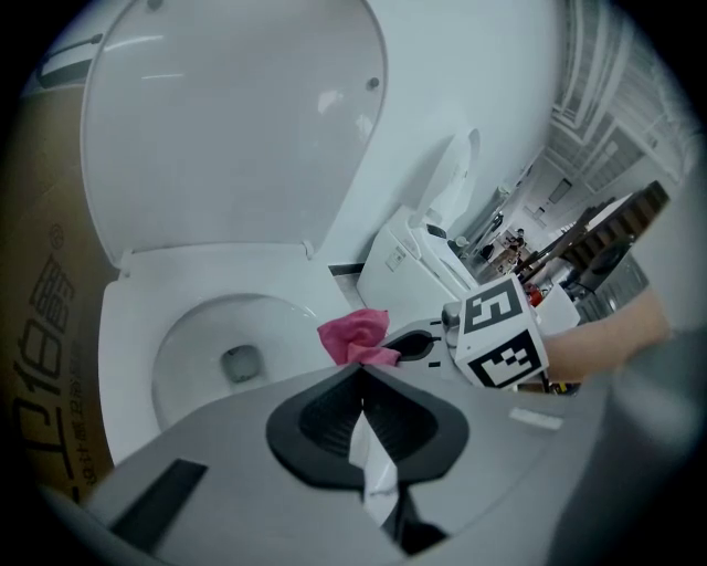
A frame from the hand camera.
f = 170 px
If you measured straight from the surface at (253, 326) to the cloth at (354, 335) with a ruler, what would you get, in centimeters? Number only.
23.4
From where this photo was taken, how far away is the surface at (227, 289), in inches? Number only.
7.8
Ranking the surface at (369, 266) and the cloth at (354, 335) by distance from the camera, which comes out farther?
surface at (369, 266)
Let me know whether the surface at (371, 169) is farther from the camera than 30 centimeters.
Yes
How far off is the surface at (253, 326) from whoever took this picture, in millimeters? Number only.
317
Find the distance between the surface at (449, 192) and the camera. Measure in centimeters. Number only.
75.0
